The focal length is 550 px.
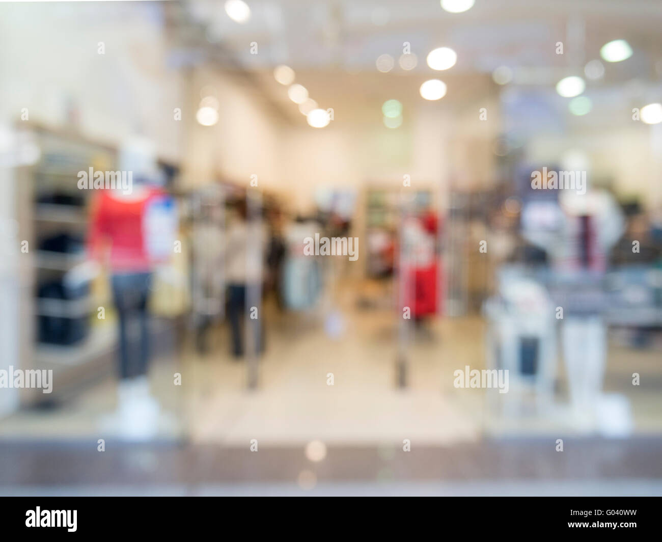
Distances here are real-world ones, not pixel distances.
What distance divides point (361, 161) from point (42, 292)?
2666 millimetres

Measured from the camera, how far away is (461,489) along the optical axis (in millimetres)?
2668

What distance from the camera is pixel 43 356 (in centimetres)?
384

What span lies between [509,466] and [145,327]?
2.48m

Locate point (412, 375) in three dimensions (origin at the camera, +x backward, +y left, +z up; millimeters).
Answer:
(-4641, -693, -888)

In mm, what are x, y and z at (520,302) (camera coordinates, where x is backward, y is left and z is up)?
(-3715, -1284, -213)

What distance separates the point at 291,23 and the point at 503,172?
1996 mm

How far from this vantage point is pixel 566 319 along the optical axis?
3.72 metres

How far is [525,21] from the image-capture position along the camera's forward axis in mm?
4105

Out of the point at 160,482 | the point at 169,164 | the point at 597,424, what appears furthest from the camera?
the point at 169,164

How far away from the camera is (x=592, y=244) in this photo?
144 inches

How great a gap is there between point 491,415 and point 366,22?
304cm

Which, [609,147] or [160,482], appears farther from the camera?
[609,147]

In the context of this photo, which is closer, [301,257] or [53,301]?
[53,301]

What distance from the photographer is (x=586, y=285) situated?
3748 millimetres

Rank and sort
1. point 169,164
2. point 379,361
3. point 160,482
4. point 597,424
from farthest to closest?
point 379,361 > point 169,164 > point 597,424 > point 160,482

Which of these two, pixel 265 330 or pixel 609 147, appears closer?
pixel 609 147

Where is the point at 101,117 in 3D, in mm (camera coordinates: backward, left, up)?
(-4285, 1801, 1202)

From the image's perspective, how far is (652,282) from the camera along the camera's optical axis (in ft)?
14.6

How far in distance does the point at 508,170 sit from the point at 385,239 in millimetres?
1244

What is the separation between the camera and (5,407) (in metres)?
3.51

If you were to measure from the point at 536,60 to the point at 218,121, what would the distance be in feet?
8.42

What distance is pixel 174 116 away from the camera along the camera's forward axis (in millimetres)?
4707
